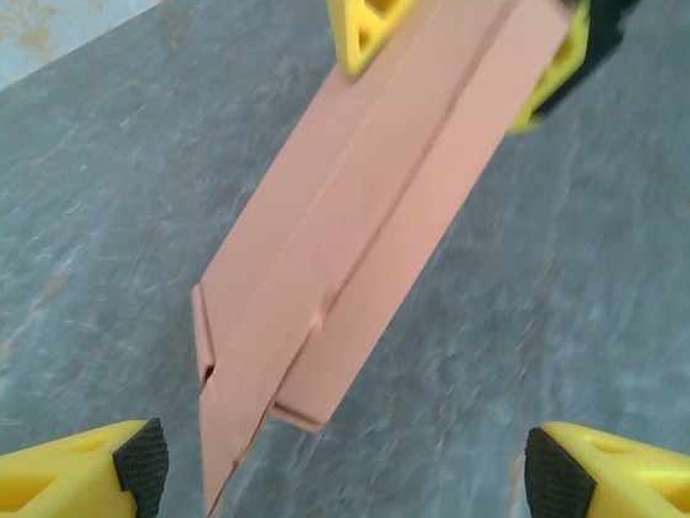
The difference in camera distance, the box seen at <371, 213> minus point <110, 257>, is -6.4 inches.
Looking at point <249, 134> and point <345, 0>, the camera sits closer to point <345, 0>.
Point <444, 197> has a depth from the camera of 5.4 inches.
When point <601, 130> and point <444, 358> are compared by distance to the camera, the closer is point <444, 358>.
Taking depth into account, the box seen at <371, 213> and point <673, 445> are 6.7 inches apart.
